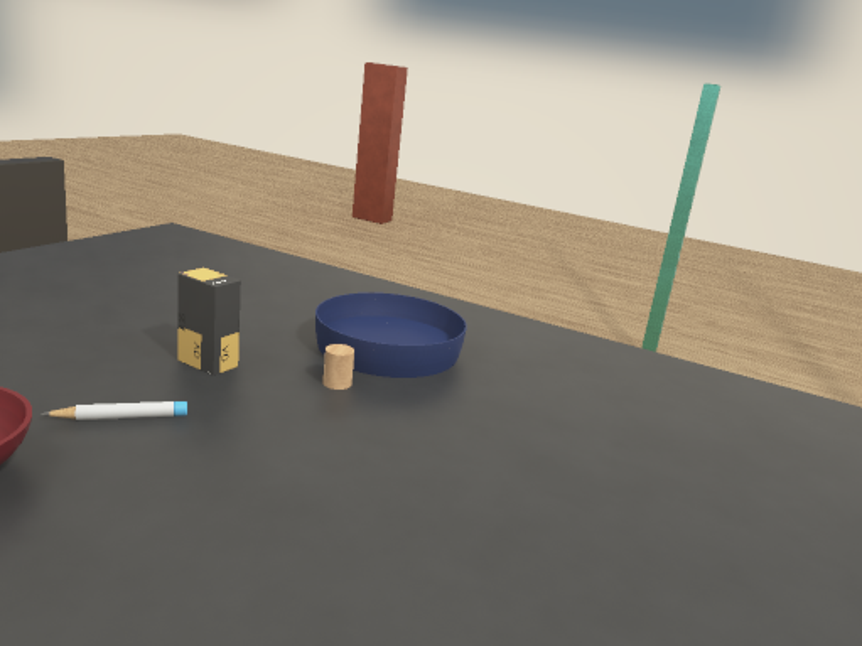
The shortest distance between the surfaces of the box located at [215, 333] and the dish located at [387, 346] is 7.1 centimeters.
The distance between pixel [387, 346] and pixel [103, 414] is 21.0 centimeters.
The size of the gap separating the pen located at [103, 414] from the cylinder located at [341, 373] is 10.7 centimeters.
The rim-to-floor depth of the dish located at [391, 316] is 2.2 centimeters.
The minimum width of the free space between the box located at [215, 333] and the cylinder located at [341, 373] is 6.9 centimeters.
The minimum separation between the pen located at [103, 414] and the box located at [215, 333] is 6.0 centimeters.
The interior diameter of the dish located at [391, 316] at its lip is 13.0 centimeters.
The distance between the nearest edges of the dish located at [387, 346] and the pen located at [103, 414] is 13.8 centimeters.
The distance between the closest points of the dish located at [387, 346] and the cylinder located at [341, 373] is 1.4 centimeters.
